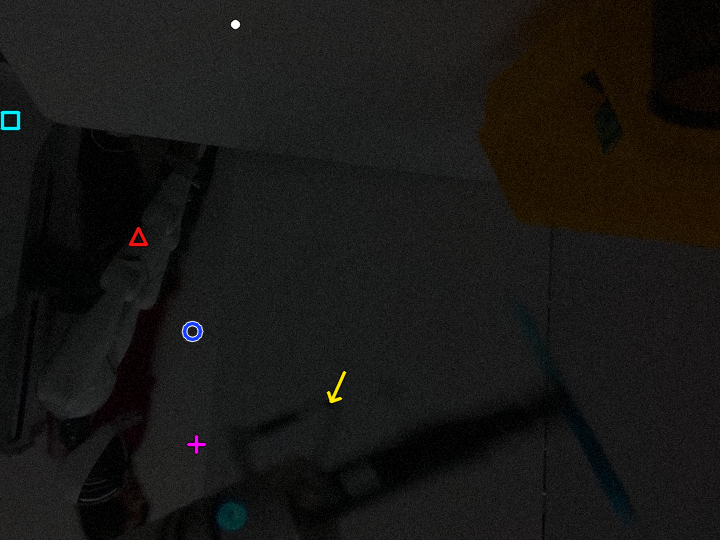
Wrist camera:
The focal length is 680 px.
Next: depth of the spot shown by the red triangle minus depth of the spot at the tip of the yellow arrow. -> 1.06 meters
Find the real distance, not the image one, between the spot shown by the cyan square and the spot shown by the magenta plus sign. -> 1.29 meters
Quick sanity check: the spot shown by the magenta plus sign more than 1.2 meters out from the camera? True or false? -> true
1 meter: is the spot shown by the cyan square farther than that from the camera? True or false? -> true
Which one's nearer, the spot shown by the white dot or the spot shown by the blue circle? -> the spot shown by the white dot
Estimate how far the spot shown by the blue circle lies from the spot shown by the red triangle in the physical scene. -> 0.81 meters
